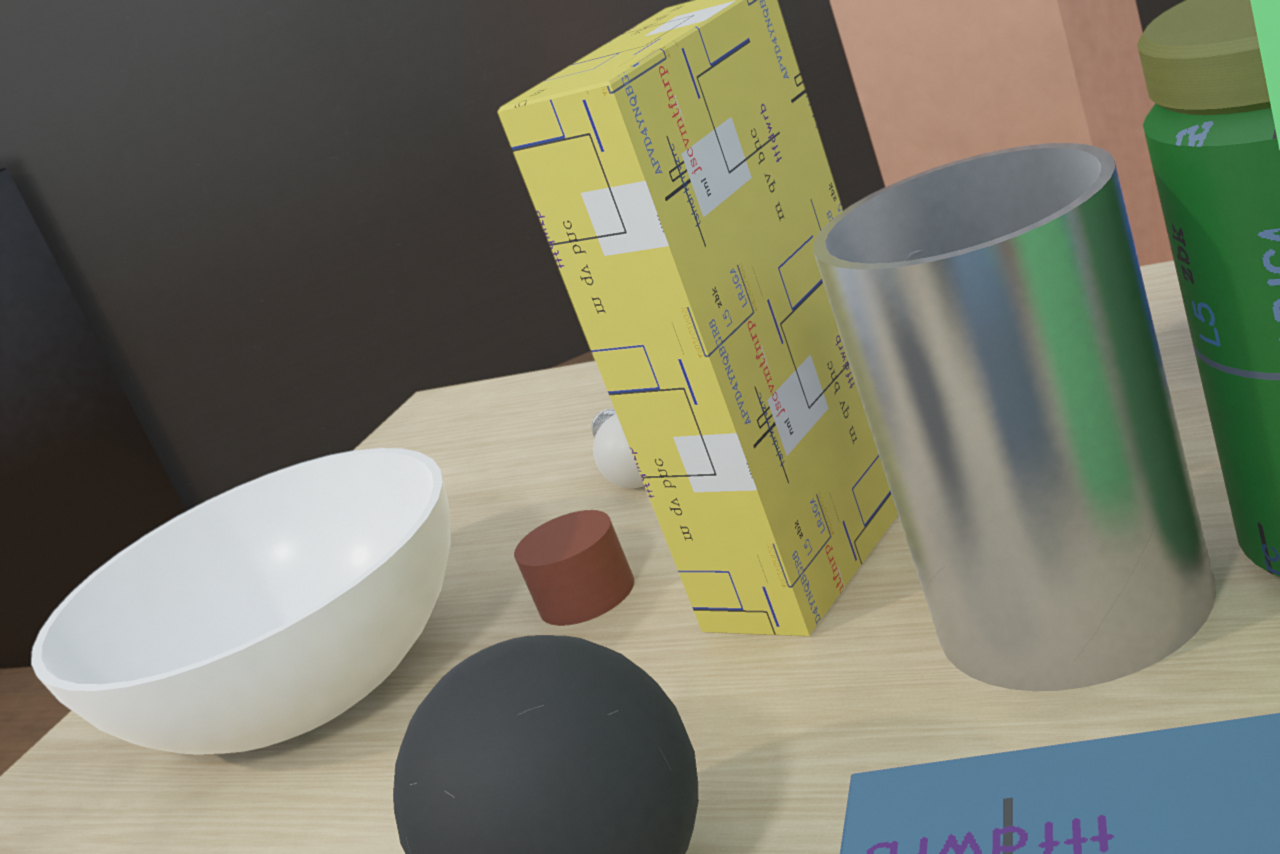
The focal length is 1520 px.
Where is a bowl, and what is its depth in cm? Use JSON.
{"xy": [250, 592], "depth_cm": 53.2}
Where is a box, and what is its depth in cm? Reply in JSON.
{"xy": [712, 303], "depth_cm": 38.6}
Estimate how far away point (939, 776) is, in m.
0.246
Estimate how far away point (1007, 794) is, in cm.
23.6
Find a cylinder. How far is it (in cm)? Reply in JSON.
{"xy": [574, 567], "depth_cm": 46.1}
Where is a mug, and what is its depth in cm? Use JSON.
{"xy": [1023, 414], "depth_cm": 32.8}
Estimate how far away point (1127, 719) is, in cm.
33.9
